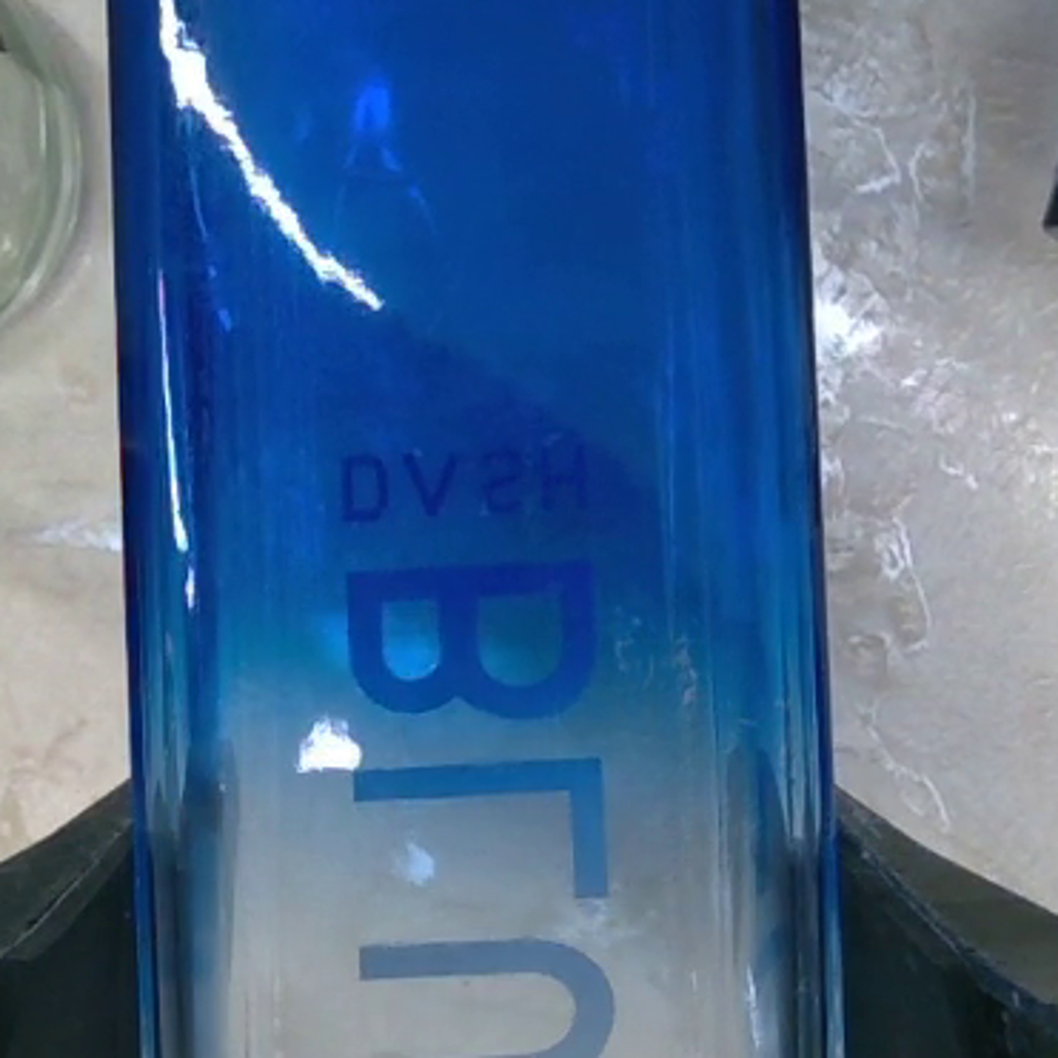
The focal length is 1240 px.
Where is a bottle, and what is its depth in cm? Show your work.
Pixel: (457, 163)
Edge pixels: (128, 620), (820, 594)
Size in the image = √((820 − 128)² + (620 − 594)²) = 692 px
Real size ≈ 6.0 cm
Distance = focal length × real size ÷ size in the image = 1240 × 6.0 ÷ 692 = 10.8 cm
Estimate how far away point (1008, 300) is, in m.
0.225
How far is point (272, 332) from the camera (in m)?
0.104
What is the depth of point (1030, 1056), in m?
0.072
